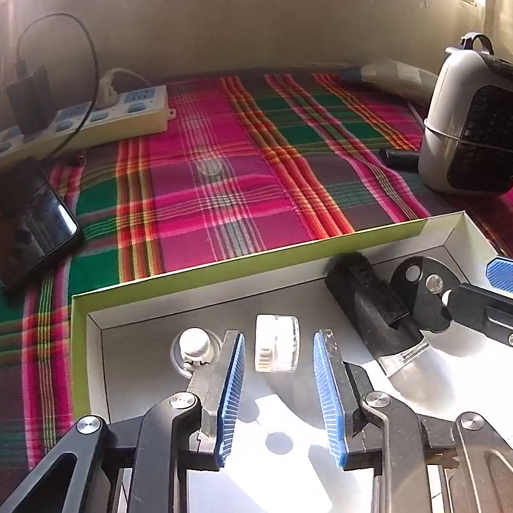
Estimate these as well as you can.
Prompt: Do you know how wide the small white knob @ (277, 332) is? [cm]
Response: 2.0 cm.

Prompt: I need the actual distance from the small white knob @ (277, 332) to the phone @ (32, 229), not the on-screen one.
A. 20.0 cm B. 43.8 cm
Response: A.

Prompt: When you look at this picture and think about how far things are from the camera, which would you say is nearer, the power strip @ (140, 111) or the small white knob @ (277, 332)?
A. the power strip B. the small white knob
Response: B.

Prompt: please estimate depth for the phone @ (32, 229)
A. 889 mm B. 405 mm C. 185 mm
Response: C.

